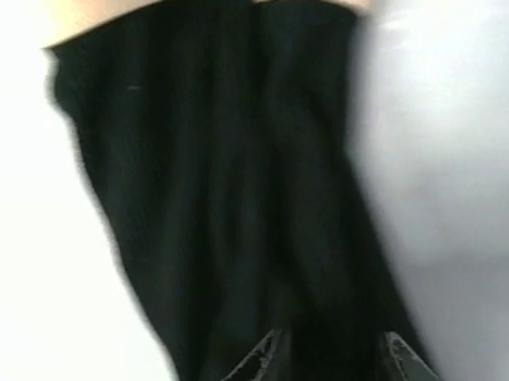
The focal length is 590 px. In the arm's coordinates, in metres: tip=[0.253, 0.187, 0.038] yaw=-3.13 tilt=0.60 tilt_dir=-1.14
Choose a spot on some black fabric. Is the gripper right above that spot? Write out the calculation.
Black fabric: at (202, 100)
Going straight down, the gripper lands at: (338, 334)
Offset right in the image: about -0.034 m
Offset up in the image: about 0.058 m
Image right, in the arm's axes = (cos(yaw), sin(yaw)) = (cos(-3.13), sin(-3.13)) = (-1.000, -0.012)
Image up, in the arm's axes = (-sin(yaw), cos(yaw)) = (0.012, -1.000)
Move = offset right * image right + offset up * image up = -0.034 * (-1.000, -0.012) + 0.058 * (0.012, -1.000) = (0.035, -0.058) m
Target = tip + move = (0.253, 0.187) + (0.035, -0.058) = (0.288, 0.129) m
Distance to move = sqrt(0.035^2 + (-0.058)^2) = 0.068 m
Lined up (within 0.02 m)? 0.068 >= 0.02, so no
